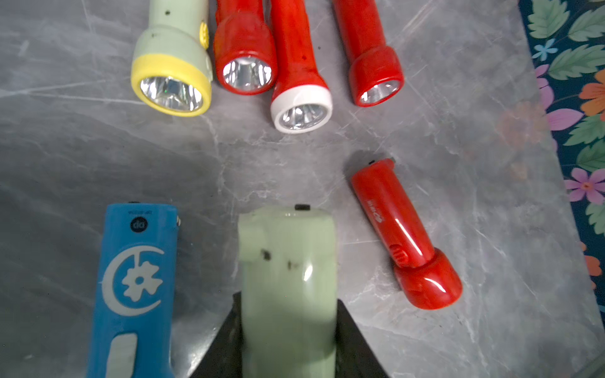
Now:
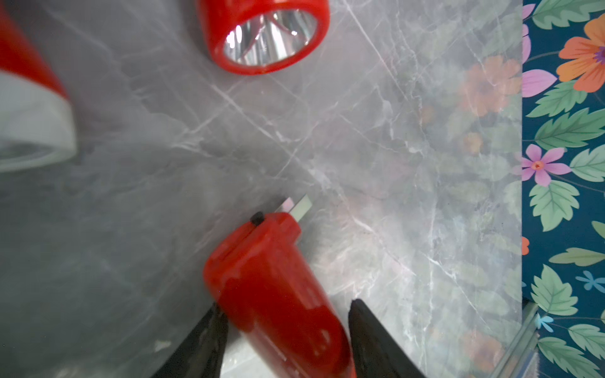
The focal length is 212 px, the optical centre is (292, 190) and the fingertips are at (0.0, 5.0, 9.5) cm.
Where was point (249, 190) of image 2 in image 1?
[363, 156]
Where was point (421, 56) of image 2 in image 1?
[450, 100]
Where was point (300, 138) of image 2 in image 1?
[385, 136]
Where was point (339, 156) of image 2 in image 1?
[405, 148]
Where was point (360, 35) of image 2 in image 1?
[411, 90]
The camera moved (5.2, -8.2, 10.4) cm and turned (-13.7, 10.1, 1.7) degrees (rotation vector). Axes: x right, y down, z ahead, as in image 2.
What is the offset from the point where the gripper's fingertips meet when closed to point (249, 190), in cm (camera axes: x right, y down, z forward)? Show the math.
Same point in image 1: (363, 156)
Lens distortion: small
Corrected for the turn = (363, 156) rotated by (13.7, -10.1, -1.7) degrees = (325, 102)
Disparity in y = 102 - 190 = -88 px
Pixels from centre = 102 - 190 = -88 px
Depth = (focal length · move down - pixels from centre · move ahead) / disparity = (212 · (-8.2) - (-88) · 10.4) / (-88) = (-1738.4 - (-915.2)) / (-88) = -823.2 / (-88) = 9.4 cm
Right of the camera = (x - centre x) · depth / focal length = (249 - 292) · 9.4 / 212 = -1.9 cm
Down from the camera = (y - centre y) · depth / focal length = (190 - 190) · 9.4 / 212 = 0.0 cm
Offset = (right, down, depth) - fingertips = (-1.9, 0.0, 9.4) - (0.0, 5.0, 9.5) = (-1.9, -5.0, -0.1) cm
If I closed now, would that point be between the fingertips? no
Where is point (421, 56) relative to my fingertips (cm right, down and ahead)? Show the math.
Same point in image 1: (450, 100)
Lens distortion: small, but non-square pixels can throw off triangulation
Depth ≈ 16.5 cm
Right of the camera ≈ 10.1 cm
Down from the camera ≈ -9.8 cm
Offset = (right, down, depth) - fingertips = (10.1, -9.8, 16.5) - (0.0, 5.0, 9.5) = (10.1, -14.8, 7.0) cm
If I closed now, would that point be between the fingertips? no
